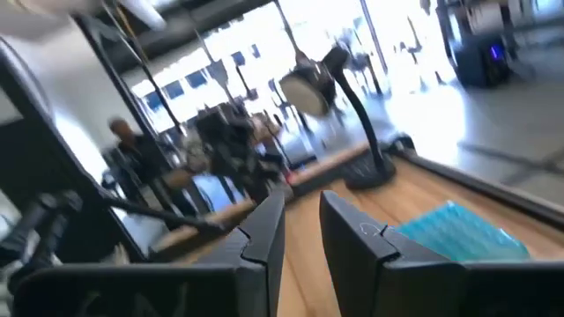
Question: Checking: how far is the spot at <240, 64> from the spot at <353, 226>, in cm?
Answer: 396.1 centimeters

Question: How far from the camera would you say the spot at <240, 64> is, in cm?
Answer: 378.1 centimeters

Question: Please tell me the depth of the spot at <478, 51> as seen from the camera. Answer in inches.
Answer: 115.0 inches

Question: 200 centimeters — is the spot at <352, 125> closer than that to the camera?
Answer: No

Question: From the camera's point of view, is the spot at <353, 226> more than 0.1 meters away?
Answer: No

